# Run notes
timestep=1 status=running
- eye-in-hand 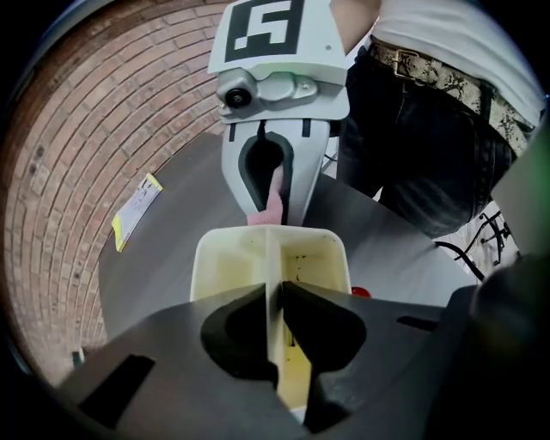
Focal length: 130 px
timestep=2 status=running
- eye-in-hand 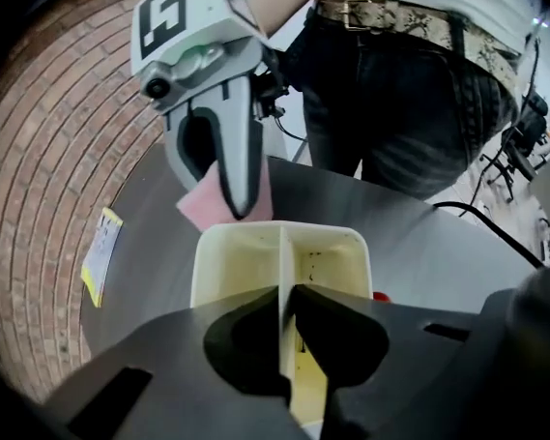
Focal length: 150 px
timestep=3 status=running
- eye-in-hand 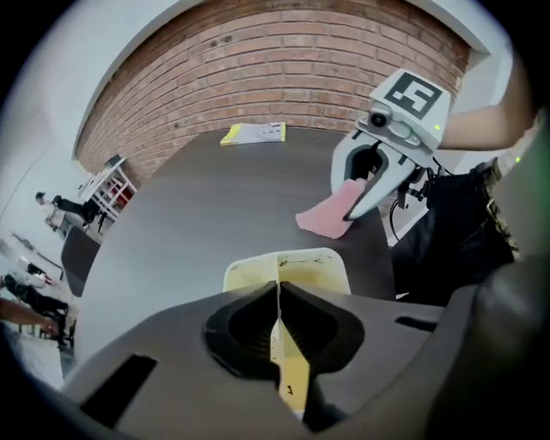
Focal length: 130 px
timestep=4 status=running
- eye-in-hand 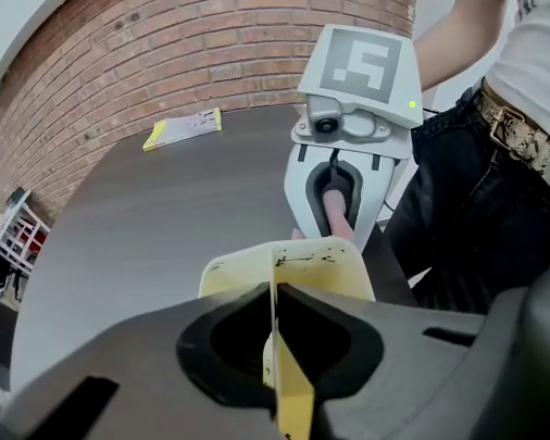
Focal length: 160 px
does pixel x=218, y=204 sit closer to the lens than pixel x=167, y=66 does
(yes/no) Yes
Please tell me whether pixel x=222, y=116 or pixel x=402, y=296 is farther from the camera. Pixel x=222, y=116
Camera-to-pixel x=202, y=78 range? 44.0 centimeters
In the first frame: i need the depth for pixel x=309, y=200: 9.8 centimeters
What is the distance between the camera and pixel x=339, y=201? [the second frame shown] 18.3 centimeters
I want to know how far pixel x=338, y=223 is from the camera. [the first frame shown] 18.2 centimeters
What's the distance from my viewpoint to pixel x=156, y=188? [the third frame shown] 36.5 centimeters
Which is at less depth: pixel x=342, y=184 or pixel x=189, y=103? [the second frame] Pixel x=189, y=103
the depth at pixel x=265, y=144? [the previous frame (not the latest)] 44.9 centimeters
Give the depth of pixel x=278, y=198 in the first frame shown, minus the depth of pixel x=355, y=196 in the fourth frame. -2.7 centimeters
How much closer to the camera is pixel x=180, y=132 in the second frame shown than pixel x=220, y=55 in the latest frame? 29.3 centimeters
